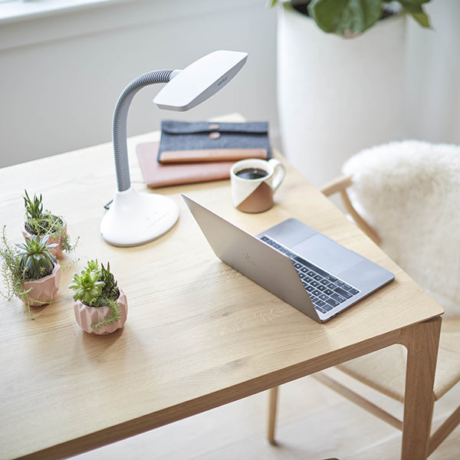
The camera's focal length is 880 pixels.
> depth check: the silver laptop at pixel (294, 263) vs point (182, 182), which is farther
point (182, 182)
> Where along the depth axis is the laptop keyboard at pixel (317, 281), counting from the camera? (Unit: meters) No need to be exact.
1.5 m
> I'm trying to tell which is farther from the camera, the white planter pot at pixel (336, 90) or the white ceramic mug at pixel (255, 183).
the white planter pot
